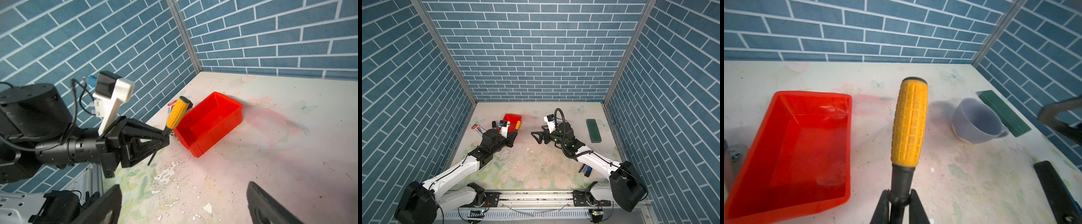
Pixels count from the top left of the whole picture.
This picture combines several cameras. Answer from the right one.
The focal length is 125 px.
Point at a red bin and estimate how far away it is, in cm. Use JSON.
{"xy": [847, 147], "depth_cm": 21.9}
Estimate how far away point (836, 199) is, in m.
0.171
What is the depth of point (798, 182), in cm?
21.4
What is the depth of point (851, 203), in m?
0.217
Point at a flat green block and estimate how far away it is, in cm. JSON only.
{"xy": [1004, 114], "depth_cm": 47.2}
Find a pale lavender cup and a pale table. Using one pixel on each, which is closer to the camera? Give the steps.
Pale lavender cup: at (977, 122), depth ≈ 37.4 cm
Pale table: at (966, 184), depth ≈ 29.5 cm
Compare the depths: 29.5 < 37.4
Closer: pale table
